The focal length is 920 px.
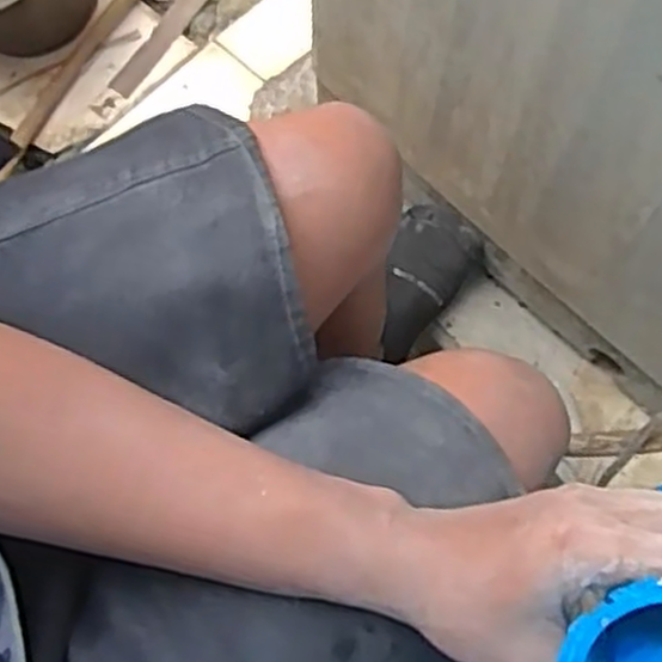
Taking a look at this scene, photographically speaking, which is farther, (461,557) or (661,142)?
(661,142)

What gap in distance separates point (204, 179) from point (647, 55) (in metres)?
0.264

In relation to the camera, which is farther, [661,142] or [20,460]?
[661,142]

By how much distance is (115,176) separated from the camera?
457 millimetres

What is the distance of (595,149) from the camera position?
61.0 centimetres

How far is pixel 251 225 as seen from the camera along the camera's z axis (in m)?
0.432

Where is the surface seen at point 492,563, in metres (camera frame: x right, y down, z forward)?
(0.064, 0.092, 0.378)

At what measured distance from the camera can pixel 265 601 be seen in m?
0.419

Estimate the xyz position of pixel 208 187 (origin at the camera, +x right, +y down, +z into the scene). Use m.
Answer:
(-0.060, -0.071, 0.445)

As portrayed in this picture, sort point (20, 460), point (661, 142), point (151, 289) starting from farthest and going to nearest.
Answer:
point (661, 142) > point (151, 289) > point (20, 460)

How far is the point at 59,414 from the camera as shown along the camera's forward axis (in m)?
0.382

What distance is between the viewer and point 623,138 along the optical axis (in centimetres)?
58.0

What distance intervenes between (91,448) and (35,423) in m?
0.025

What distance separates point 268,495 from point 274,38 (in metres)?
0.907

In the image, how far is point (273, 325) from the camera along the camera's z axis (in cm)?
43.7

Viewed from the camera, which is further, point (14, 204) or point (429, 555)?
point (14, 204)

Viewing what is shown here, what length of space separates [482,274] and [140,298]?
0.560 metres

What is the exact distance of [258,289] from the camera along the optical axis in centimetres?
43.3

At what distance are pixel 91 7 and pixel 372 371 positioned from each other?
90.9cm

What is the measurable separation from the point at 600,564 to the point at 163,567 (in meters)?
0.181

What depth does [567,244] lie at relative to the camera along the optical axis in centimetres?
73.0

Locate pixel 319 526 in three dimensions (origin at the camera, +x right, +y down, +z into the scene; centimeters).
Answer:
(-0.5, 7.9, 38.9)

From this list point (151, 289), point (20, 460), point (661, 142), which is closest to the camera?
point (20, 460)
